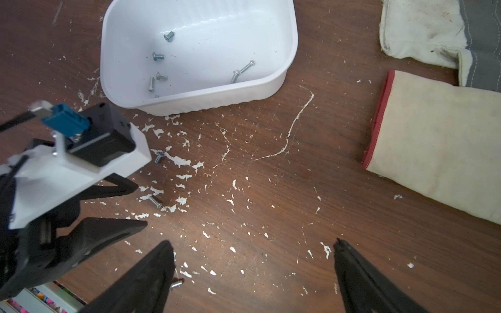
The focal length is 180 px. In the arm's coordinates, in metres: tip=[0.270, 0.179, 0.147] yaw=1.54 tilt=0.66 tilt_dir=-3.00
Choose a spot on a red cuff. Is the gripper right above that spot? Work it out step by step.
Red cuff: pixel (434, 151)
Where the gripper would land: (266, 214)
Gap right in the image ≈ 0.192 m
Gap up in the image ≈ 0.072 m
Image right, in the arm's axes = (cos(yaw), sin(yaw)) = (cos(1.54), sin(1.54)) = (0.031, 1.000)
Image up, in the arm's axes = (-sin(yaw), cos(yaw)) = (-1.000, 0.031)
Move = gap right × image right + gap up × image up = 0.192 × (0.031, 1.000) + 0.072 × (-1.000, 0.031) = (-0.066, 0.194) m
New position = tip + move = (0.270, 0.179) + (-0.066, 0.194) = (0.204, 0.373) m
Length of the move = √((-0.066)² + 0.194²) = 0.205 m
Lined up (within 0.02 m)? 0.205 ≥ 0.02, so no
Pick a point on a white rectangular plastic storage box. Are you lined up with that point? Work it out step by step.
White rectangular plastic storage box: pixel (216, 101)
Where the gripper would land: (266, 214)
Gap right in the image ≈ -0.062 m
Gap up in the image ≈ 0.134 m
Image right, in the arm's axes = (cos(yaw), sin(yaw)) = (cos(1.54), sin(1.54)) = (0.031, 1.000)
Image up, in the arm's axes = (-sin(yaw), cos(yaw)) = (-1.000, 0.031)
Move = gap right × image right + gap up × image up = -0.062 × (0.031, 1.000) + 0.134 × (-1.000, 0.031) = (-0.136, -0.058) m
New position = tip + move = (0.270, 0.179) + (-0.136, -0.058) = (0.134, 0.121) m
Length of the move = √((-0.136)² + (-0.058)²) = 0.148 m
Lined up (within 0.02 m)? 0.148 ≥ 0.02, so no
